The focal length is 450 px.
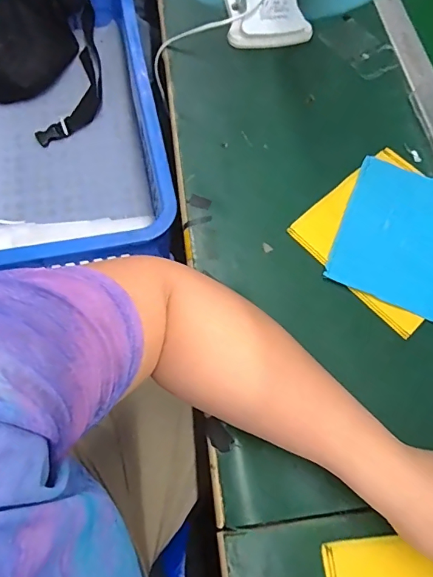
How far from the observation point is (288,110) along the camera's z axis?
527 mm

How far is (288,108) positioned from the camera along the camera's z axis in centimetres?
53.0

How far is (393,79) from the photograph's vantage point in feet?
1.823

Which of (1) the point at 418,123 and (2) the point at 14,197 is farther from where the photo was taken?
(2) the point at 14,197

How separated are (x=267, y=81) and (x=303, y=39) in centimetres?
9.2

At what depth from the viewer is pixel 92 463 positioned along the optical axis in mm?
498

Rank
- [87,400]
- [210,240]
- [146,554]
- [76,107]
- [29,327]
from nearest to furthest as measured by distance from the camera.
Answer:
[29,327]
[87,400]
[210,240]
[146,554]
[76,107]

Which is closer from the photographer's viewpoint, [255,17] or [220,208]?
[220,208]

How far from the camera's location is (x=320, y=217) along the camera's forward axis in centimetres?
46.7

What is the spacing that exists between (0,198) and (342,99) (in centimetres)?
51.7

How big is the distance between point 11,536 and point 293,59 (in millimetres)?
579

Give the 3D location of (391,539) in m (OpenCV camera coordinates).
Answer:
(0.129, 0.185, 0.344)

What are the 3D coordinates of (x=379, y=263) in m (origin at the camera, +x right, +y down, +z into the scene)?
(0.163, -0.026, 0.454)

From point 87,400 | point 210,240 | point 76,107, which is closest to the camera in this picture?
point 87,400

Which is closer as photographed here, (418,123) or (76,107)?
(418,123)

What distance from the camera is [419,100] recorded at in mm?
540

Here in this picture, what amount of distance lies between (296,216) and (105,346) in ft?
0.914

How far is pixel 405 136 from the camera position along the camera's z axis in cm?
52.3

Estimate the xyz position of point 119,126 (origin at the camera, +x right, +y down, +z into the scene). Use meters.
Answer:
(-0.166, -0.279, 0.747)

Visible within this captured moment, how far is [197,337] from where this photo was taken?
1.088 feet

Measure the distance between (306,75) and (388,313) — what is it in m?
0.321

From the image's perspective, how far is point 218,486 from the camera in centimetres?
36.3

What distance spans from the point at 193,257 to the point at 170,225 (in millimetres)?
73
